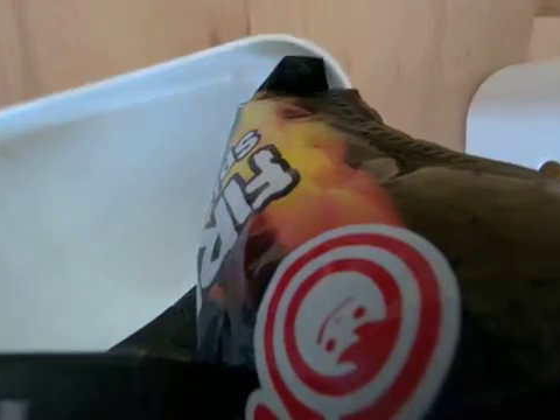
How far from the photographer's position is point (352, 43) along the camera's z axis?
17.8 cm

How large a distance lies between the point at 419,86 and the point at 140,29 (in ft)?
0.435

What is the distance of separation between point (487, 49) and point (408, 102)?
44 millimetres

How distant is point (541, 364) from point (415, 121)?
0.558 ft

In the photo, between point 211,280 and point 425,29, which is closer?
point 211,280

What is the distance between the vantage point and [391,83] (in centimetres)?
18.6

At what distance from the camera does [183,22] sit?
0.528 feet

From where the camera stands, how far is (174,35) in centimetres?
16.2

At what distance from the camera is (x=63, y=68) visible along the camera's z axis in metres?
0.157

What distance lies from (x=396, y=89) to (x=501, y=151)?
0.062 m

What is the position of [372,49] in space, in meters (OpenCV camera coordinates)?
(0.043, -0.075, 0.180)

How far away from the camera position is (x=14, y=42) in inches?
5.93

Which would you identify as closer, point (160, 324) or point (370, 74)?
point (160, 324)

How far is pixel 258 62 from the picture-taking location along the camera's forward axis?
162 mm

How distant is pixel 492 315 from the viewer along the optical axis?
0.045 meters

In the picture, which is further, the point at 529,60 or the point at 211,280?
the point at 529,60

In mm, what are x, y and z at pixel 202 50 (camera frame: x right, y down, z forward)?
(-34, -70, 165)

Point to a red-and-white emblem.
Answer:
(398,280)
